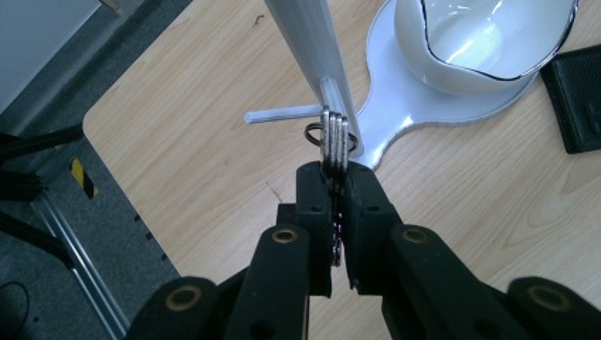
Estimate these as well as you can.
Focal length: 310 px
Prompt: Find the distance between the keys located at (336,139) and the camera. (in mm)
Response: I'd say 97 mm.

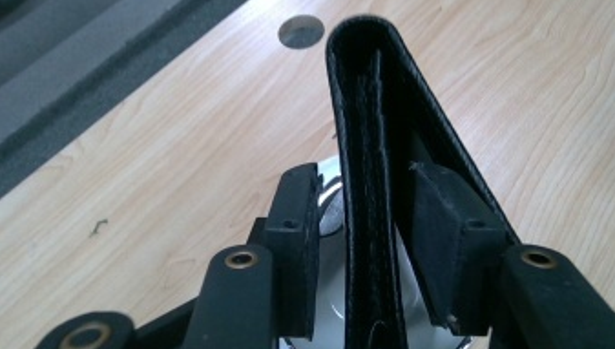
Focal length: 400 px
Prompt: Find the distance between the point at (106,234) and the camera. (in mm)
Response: I'd say 344 mm.

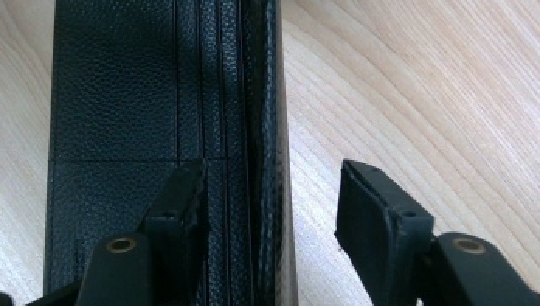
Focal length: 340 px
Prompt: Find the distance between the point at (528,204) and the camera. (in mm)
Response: I'd say 177 mm.

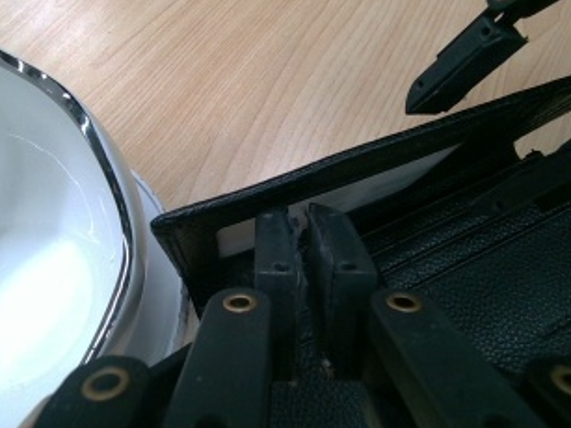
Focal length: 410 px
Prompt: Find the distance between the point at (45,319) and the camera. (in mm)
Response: I'd say 156 mm.

